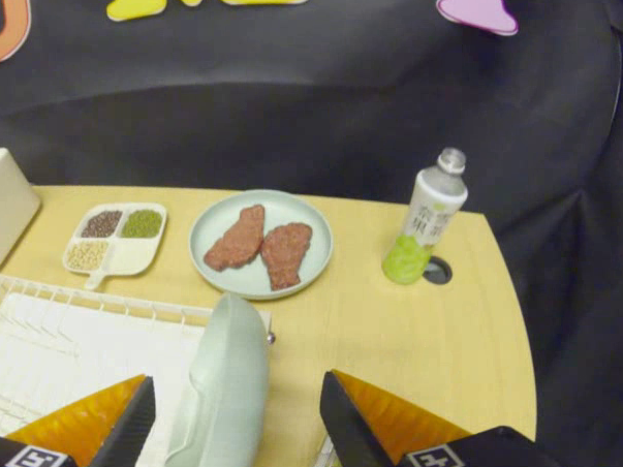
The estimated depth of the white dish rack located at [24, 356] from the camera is 0.28m.
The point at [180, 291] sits 0.42m from the camera.
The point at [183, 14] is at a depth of 0.40m.
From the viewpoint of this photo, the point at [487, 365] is 0.38m away.
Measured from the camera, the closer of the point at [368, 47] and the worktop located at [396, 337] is the worktop located at [396, 337].
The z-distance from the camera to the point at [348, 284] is 0.47m.
